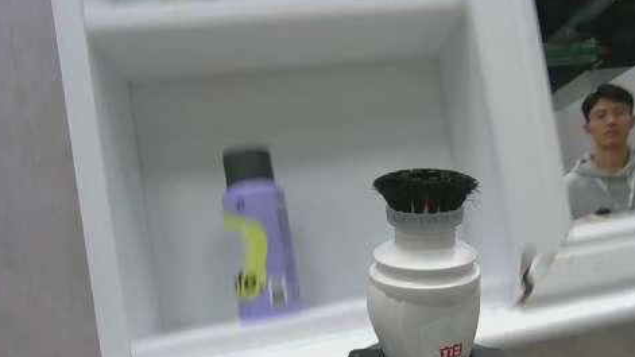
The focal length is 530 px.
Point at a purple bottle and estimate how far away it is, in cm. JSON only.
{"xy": [254, 204], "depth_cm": 35.9}
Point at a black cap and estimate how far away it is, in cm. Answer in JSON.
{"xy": [248, 163], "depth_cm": 36.8}
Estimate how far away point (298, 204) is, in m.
0.447
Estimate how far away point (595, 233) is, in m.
0.384
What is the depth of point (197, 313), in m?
0.420
